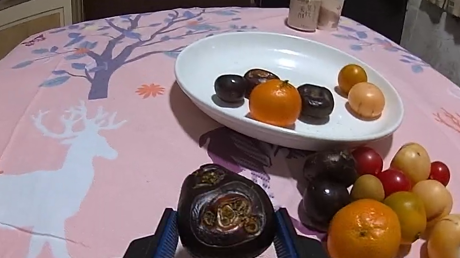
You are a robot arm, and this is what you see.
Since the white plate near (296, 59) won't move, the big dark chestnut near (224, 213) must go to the right in the image to meet it.
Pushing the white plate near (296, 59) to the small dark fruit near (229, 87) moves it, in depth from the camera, closer
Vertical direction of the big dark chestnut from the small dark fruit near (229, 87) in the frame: down
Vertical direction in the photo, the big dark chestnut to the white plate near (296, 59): up.
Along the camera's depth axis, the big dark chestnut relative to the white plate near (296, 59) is closer.
